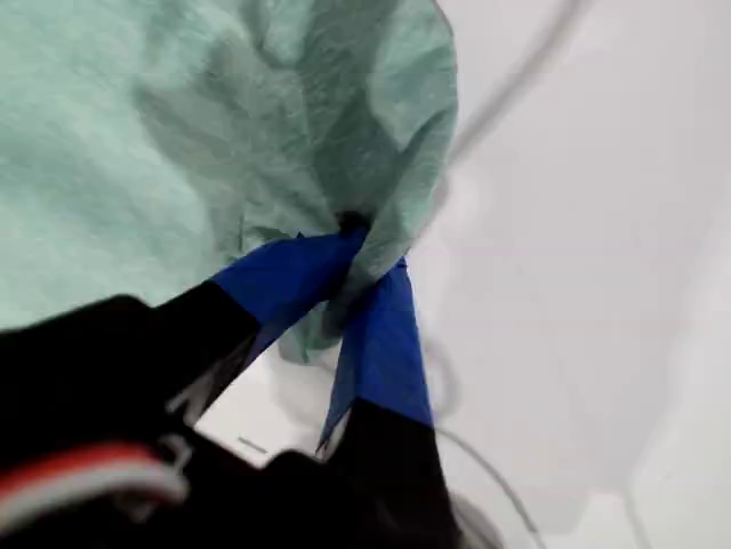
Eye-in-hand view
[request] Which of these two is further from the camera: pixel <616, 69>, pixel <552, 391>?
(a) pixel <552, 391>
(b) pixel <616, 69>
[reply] (a)
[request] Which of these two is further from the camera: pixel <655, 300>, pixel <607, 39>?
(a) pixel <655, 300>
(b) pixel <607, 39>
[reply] (a)
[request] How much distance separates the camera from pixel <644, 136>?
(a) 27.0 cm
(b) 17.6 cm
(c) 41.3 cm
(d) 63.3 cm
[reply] (b)
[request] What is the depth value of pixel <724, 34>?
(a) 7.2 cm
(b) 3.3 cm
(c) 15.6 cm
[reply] (c)
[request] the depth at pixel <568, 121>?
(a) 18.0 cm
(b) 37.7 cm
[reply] (a)
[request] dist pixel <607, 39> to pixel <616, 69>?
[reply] 0.9 cm
